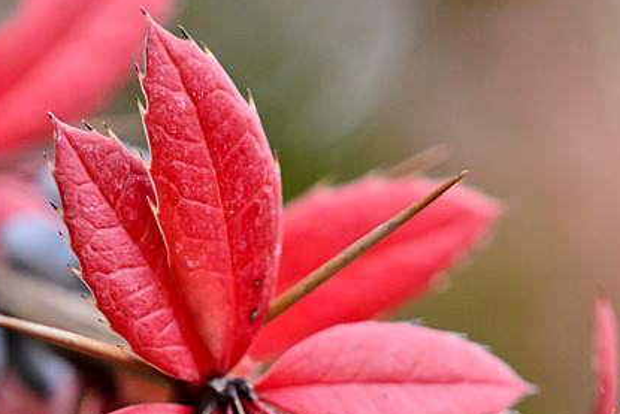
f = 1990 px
Operator: What's the grasp width for the red leaf @ (x=211, y=193)?
Robot: 0.008 metres
Operator: If you measured the red leaf @ (x=211, y=193) with a tape, what would you get along its longest side?
Robot: 0.022 metres
Operator: I'm wondering how far the red leaf @ (x=211, y=193) is from the rosette of red leaves @ (x=218, y=337).
Robot: 0.010 metres
